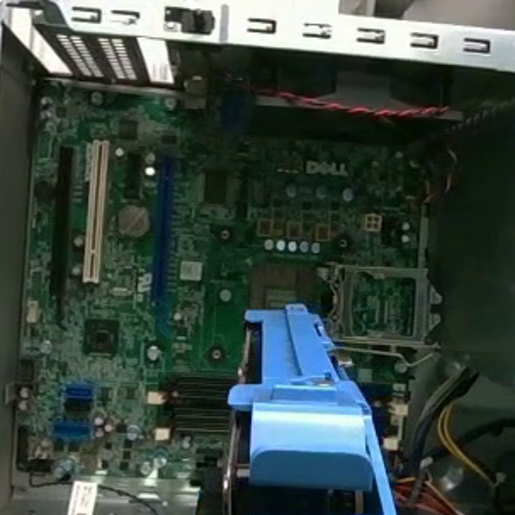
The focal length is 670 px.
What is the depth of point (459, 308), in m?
0.377
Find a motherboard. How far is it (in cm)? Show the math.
Position in the image: (179, 218)
Edges: (26, 278), (433, 306)
Span in pixels = sqrt((433 - 26)**2 + (306 - 278)**2) = 408 px
Real span ~ 24.8 cm
Depth = focal length * real span / span in pixels = 670 * 24.8 / 408 = 40.7 cm
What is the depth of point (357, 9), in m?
0.425
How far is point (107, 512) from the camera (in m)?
0.397
